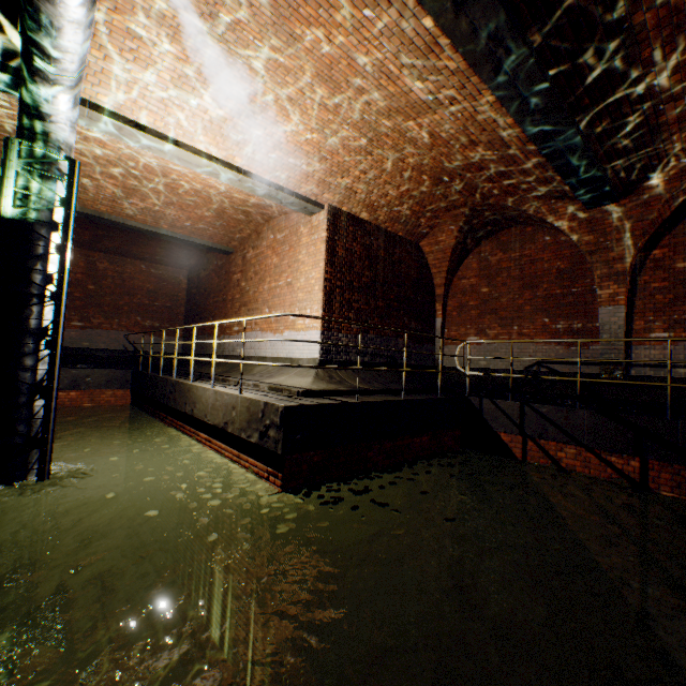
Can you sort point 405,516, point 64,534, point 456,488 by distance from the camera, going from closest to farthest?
1. point 405,516
2. point 456,488
3. point 64,534

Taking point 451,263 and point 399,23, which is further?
point 451,263

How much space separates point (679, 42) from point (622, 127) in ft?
4.29

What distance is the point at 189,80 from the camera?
511 cm

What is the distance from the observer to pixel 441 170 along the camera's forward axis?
7227 millimetres

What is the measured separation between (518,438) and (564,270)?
4652 mm

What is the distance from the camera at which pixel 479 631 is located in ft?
22.8

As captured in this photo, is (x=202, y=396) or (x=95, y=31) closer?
(x=95, y=31)

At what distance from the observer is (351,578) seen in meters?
5.63

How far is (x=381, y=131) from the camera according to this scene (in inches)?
240

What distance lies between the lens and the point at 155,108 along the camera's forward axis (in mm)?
5496

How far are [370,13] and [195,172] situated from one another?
195 inches

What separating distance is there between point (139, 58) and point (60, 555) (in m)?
11.9

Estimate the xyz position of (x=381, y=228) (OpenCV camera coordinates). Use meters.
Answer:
(1.06, -3.18, 9.56)

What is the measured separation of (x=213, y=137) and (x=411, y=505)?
779cm

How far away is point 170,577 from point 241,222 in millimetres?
9332

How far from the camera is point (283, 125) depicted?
6016 millimetres

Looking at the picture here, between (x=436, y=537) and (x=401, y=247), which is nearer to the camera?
(x=436, y=537)

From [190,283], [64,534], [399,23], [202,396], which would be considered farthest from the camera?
[190,283]

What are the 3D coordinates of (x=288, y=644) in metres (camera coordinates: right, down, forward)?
(-0.76, 4.25, 4.83)

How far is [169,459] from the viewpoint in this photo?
852 centimetres

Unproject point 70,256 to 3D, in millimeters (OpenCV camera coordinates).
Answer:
(-3896, -1232, 4898)

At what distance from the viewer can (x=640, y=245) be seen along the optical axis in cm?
765
